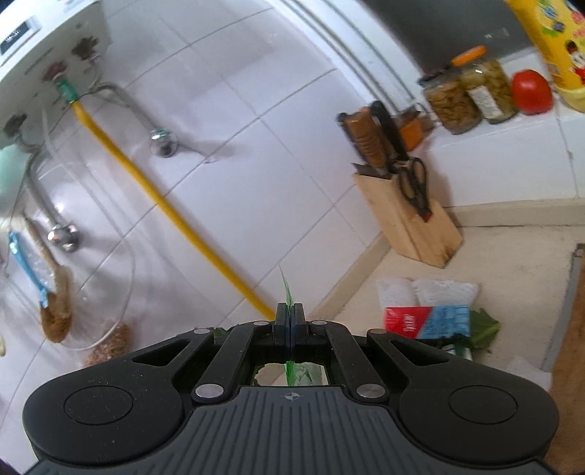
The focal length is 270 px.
How far are pixel [436, 158] and pixel [388, 26] from each other?
1) 54.3 centimetres
2) 101.2 centimetres
3) 29.2 centimetres
4) 15.7 centimetres
Answer: 3
How far off is the wooden knife block at [413, 223] from whoever took this picture?
1) 4.0 centimetres
2) 19.5 centimetres
3) 42.9 centimetres
4) 8.9 centimetres
Answer: 3
How much distance separates the camera from pixel [388, 26]?
1) 8.9 centimetres
2) 18.5 centimetres
3) 38.5 centimetres
4) 4.3 centimetres
Answer: 3
What's the distance from my viewpoint to pixel [148, 194]?
1) 92.0 centimetres
2) 43.6 centimetres
3) 20.7 centimetres
Answer: 2
